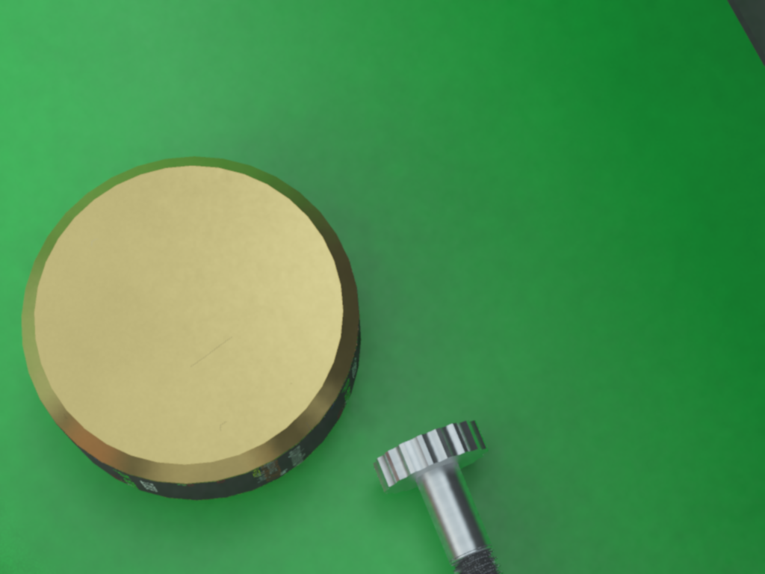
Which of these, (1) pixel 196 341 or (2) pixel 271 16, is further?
(2) pixel 271 16

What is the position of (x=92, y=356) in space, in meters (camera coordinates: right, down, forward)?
(-0.072, 0.017, 0.445)

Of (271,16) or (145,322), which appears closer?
(145,322)

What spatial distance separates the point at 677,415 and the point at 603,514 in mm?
33

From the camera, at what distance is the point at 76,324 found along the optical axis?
0.447m

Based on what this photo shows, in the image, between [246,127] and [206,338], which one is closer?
[206,338]

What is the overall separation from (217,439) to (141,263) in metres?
0.049

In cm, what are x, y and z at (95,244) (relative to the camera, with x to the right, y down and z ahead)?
(-7.2, -1.1, 45.3)

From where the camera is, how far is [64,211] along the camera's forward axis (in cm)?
49.2

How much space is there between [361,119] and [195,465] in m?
0.116

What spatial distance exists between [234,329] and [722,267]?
0.446 ft

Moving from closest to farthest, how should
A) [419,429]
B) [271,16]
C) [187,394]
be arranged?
1. [187,394]
2. [419,429]
3. [271,16]

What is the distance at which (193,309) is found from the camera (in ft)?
1.470

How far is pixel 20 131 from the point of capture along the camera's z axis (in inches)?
19.61

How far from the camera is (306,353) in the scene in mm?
445

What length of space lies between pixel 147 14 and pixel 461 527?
17.2 centimetres

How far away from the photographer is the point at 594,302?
1.589 ft

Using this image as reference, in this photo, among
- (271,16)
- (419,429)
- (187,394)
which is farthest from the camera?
(271,16)

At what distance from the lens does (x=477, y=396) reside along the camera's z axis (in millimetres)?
478

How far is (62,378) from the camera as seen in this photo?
44.3 cm

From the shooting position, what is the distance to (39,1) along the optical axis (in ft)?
1.669

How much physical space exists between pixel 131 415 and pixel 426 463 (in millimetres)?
73

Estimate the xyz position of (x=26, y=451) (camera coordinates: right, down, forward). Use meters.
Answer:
(-0.094, 0.043, 0.474)
